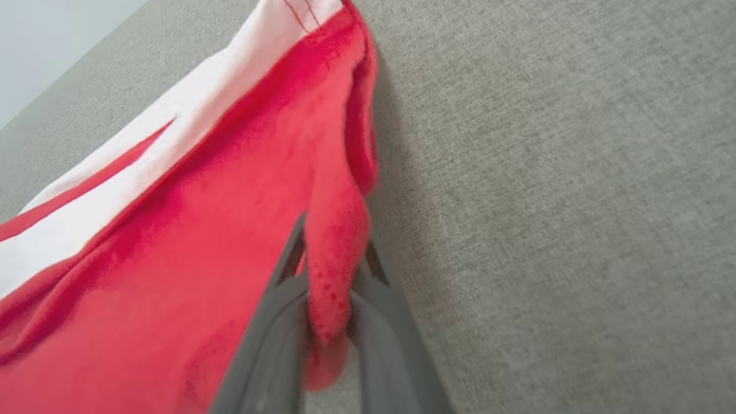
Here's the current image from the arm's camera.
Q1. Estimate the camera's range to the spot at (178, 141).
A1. Approximately 14.8 centimetres.

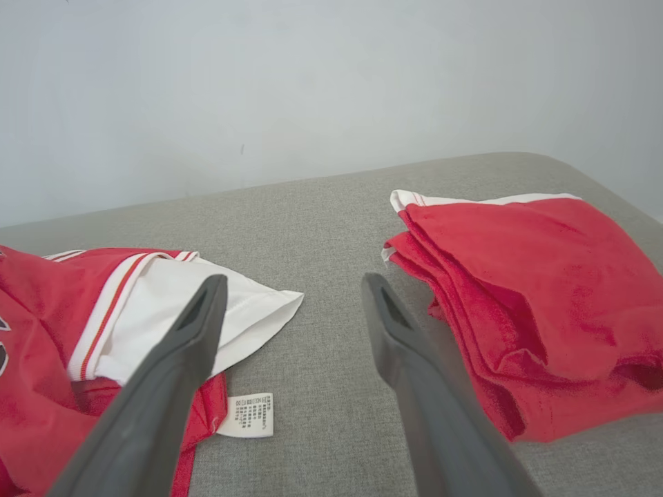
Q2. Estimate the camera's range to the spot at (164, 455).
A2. Approximately 6.1 centimetres.

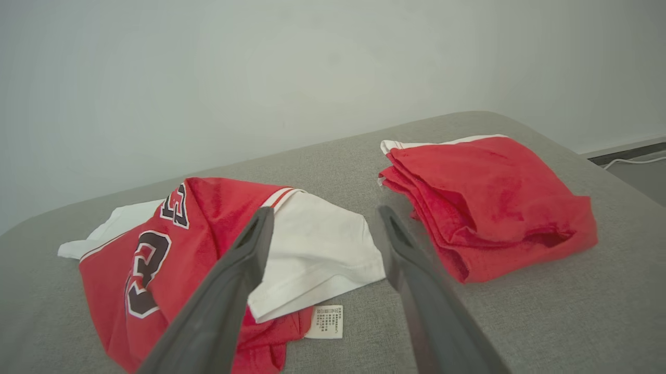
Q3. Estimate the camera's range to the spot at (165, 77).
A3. Approximately 51.3 centimetres.

